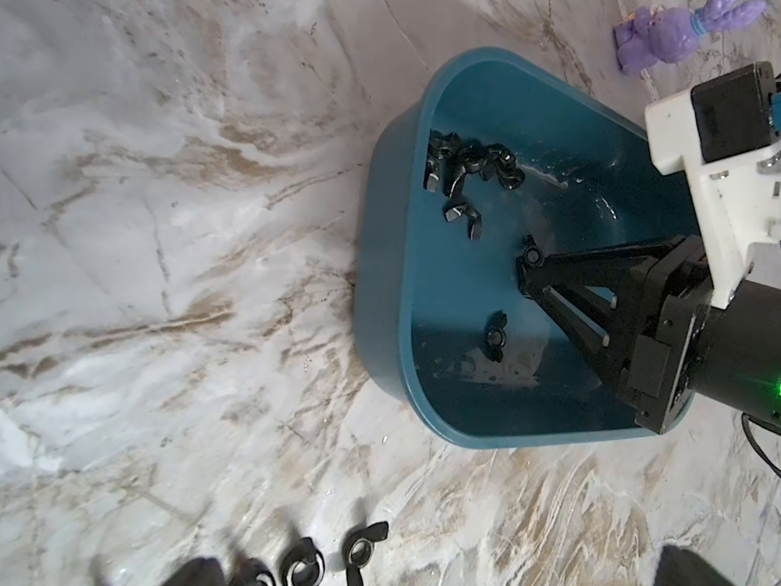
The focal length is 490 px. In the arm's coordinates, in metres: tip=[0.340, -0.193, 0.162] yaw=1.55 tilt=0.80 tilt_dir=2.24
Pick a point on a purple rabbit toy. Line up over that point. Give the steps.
Purple rabbit toy: pixel (658, 34)
Going straight down, the gripper lands at: (226, 430)
Offset right in the image ≈ 0.270 m
Offset up in the image ≈ 0.223 m
Image right, in the arm's axes = (cos(yaw), sin(yaw)) = (cos(1.55), sin(1.55)) = (0.021, 1.000)
Image up, in the arm's axes = (-sin(yaw), cos(yaw)) = (-1.000, 0.021)
Move = offset right × image right + offset up × image up = 0.270 × (0.021, 1.000) + 0.223 × (-1.000, 0.021) = (-0.217, 0.275) m
New position = tip + move = (0.340, -0.193) + (-0.217, 0.275) = (0.123, 0.082) m
Length of the move = √((-0.217)² + 0.275²) = 0.350 m
Already lined up (within 0.02 m)? 0.350 ≥ 0.02, so no
